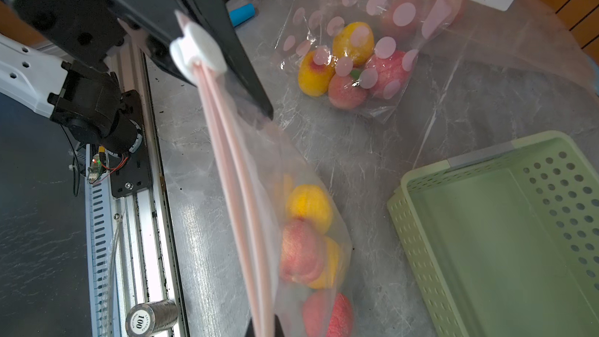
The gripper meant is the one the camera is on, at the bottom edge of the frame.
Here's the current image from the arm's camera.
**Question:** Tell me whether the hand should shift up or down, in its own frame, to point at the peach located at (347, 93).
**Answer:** up

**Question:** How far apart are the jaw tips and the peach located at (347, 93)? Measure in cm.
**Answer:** 36.4 cm

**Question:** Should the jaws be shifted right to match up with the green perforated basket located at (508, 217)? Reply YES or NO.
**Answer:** YES

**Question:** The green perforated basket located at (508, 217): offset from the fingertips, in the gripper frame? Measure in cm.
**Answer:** 34.4 cm right; 10.5 cm down; 23.6 cm forward

